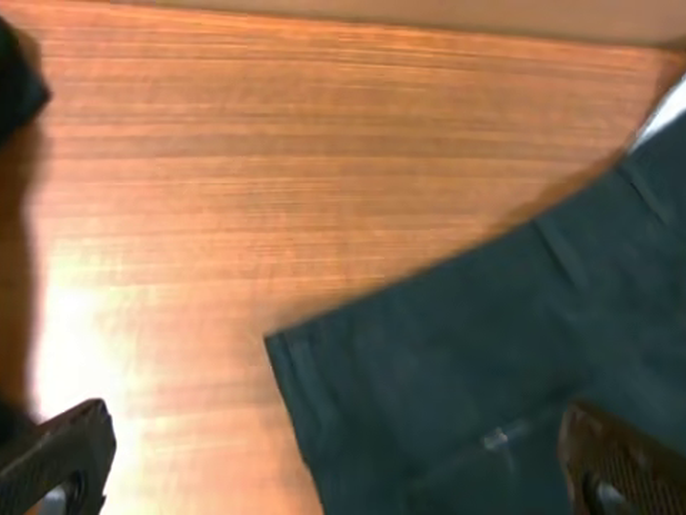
distance camera to the surface at (120, 309) - 24 centimeters
depth at the surface at (283, 149) - 28 centimeters
closer: the surface at (595, 35) or the surface at (592, 348) - The surface at (592, 348)
more remote of the surface at (673, 318) and the surface at (230, 417) - The surface at (673, 318)
distance the surface at (456, 67) to the surface at (592, 348) - 19 centimeters
the surface at (595, 35)–the surface at (673, 318) distance - 20 centimeters
camera depth of the surface at (456, 67) - 31 centimeters
